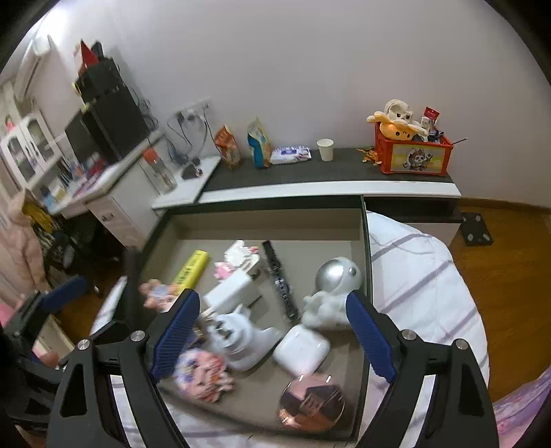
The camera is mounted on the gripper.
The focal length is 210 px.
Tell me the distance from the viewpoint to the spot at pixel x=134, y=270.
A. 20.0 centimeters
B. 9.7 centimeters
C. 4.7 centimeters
A.

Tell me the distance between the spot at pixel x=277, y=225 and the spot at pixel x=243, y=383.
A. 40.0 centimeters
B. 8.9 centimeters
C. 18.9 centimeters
C.

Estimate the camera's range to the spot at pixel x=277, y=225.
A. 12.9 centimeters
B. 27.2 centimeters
B.

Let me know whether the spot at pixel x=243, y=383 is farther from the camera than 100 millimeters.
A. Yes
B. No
A.

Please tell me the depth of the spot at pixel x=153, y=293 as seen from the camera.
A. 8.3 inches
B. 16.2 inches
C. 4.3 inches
A.

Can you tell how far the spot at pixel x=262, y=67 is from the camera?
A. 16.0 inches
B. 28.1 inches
B.

